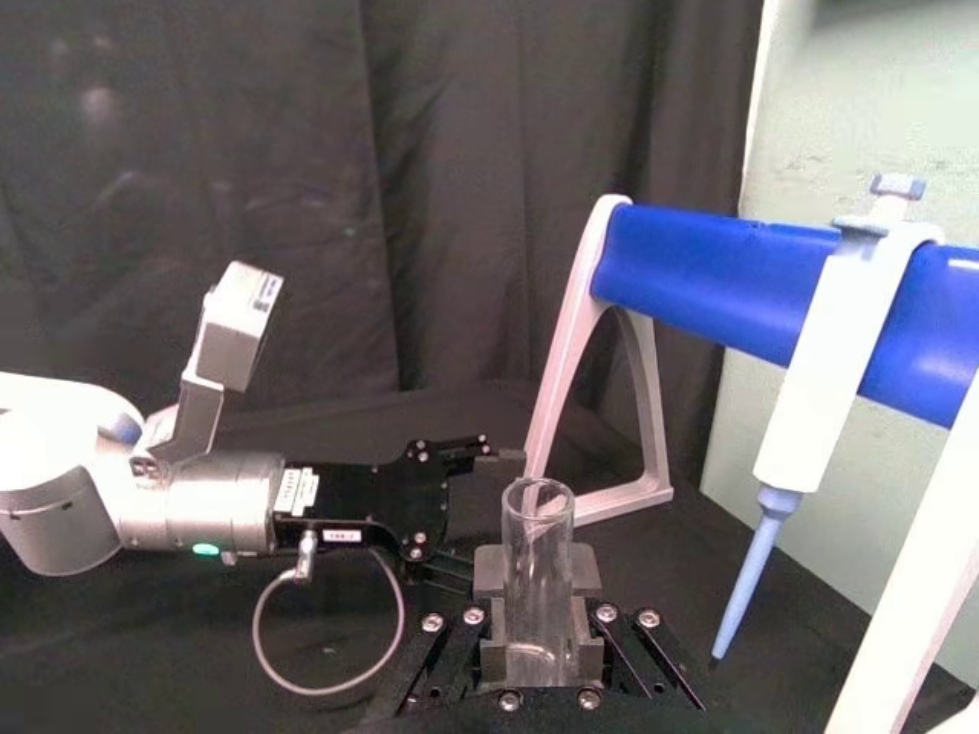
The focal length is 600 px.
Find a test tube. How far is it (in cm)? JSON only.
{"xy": [548, 603], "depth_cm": 13.6}
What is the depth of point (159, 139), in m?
0.631
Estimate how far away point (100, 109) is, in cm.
60.6
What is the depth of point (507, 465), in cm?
40.3
